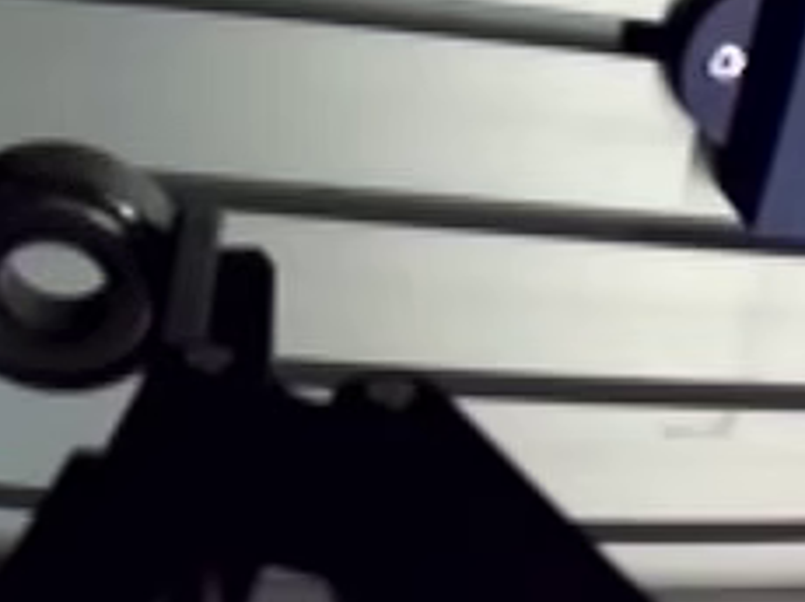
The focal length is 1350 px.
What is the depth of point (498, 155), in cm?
32.3
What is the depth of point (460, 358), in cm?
34.5
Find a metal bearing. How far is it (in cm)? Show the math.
Location: (50, 194)
Endpoints: (29, 384), (71, 146)
Apparent span = sqrt((71 - 29)^2 + (384 - 146)^2) = 242 px
Actual span: about 3.3 cm
Depth = focal length * actual span / apparent span = 1350 * 3.3 / 242 = 18.4 cm
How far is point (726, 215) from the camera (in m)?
0.33
